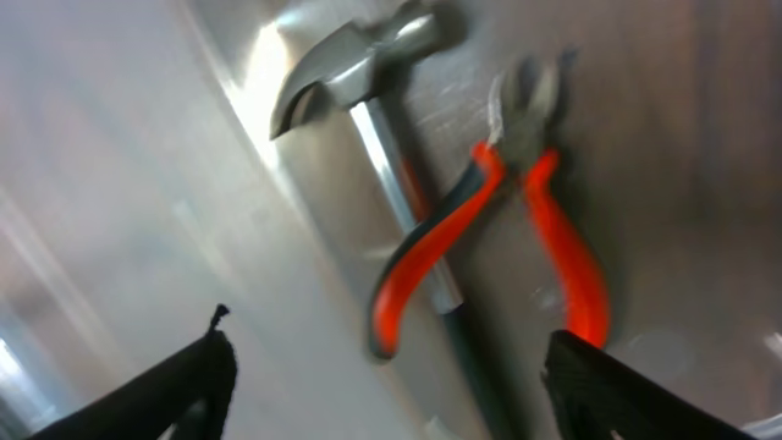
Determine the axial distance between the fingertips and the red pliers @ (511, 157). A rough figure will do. About 0.06 m, forward only.
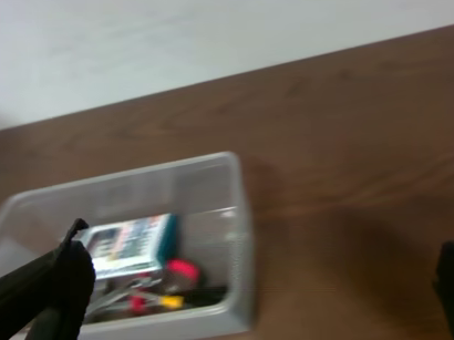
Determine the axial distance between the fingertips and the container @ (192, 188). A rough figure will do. About 0.32 m, forward only.
